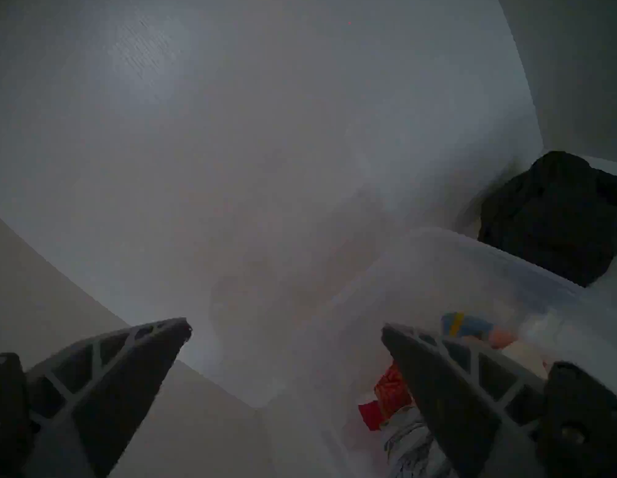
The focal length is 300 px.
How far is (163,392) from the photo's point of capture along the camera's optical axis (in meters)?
0.417

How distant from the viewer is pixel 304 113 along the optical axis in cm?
46.6

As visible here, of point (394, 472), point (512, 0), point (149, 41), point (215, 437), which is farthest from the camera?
point (512, 0)

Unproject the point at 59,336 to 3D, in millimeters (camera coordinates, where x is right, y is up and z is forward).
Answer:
(-305, -121, 311)

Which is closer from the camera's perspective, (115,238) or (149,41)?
(149,41)

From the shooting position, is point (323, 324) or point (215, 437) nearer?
point (323, 324)

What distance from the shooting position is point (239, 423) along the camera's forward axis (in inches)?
21.21

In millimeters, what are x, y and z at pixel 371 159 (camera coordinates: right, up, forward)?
(116, 143, 541)

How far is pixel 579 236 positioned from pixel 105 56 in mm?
766

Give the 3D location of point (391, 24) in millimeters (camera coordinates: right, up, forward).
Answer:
(144, 358, 468)

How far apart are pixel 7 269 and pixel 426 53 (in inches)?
28.67

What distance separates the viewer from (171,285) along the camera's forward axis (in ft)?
1.560

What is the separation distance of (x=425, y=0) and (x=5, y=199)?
74.5cm

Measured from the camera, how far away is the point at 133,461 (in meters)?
0.279

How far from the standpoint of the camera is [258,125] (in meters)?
0.445

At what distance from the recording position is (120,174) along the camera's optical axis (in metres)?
0.390

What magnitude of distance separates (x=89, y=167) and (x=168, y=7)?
243mm

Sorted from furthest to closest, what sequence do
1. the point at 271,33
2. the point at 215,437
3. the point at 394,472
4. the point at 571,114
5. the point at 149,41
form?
the point at 571,114, the point at 215,437, the point at 271,33, the point at 149,41, the point at 394,472

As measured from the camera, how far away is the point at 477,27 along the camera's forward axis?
52.9 centimetres

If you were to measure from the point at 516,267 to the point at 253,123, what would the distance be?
38.7cm

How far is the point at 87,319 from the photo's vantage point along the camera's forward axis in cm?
38.2

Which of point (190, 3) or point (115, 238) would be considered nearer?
point (190, 3)

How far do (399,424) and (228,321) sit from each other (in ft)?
1.080
